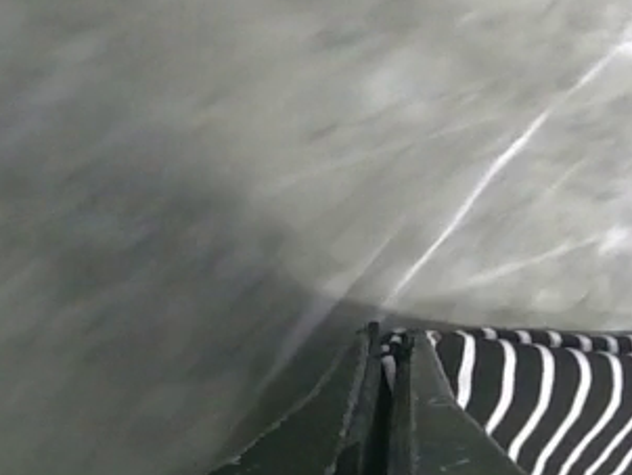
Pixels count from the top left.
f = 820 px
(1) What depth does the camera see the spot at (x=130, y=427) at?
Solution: ~0.140 meters
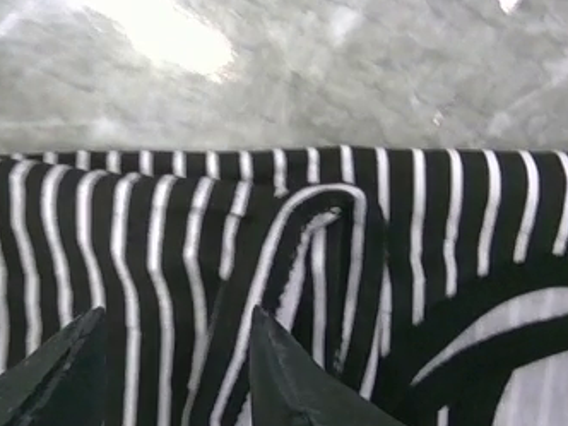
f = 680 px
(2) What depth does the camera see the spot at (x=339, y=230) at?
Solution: ~0.198 meters
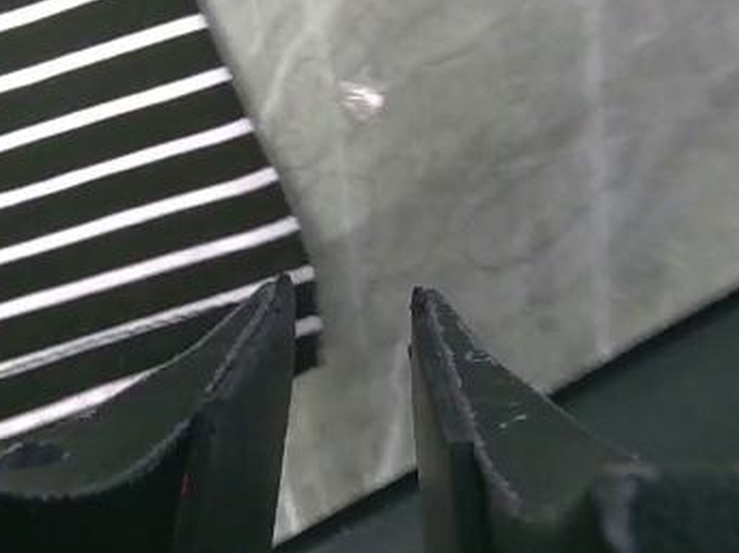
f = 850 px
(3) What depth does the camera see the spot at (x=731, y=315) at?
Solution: ~0.181 meters
